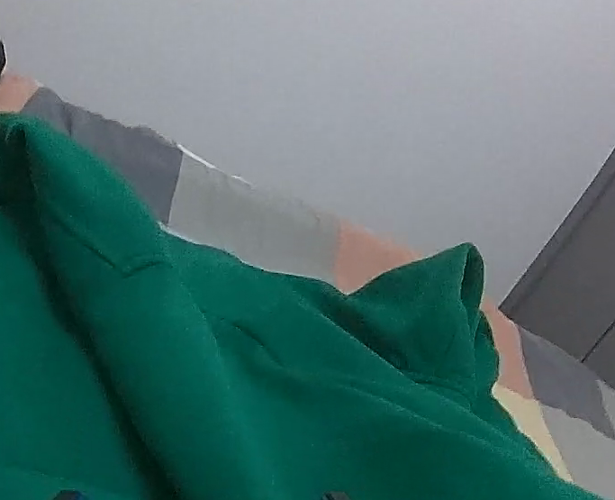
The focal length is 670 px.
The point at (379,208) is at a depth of 5.5 ft.
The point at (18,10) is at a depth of 4.3 ft.
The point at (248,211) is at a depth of 1.7 ft.
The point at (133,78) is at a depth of 4.7 ft.
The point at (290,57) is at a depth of 4.8 ft.
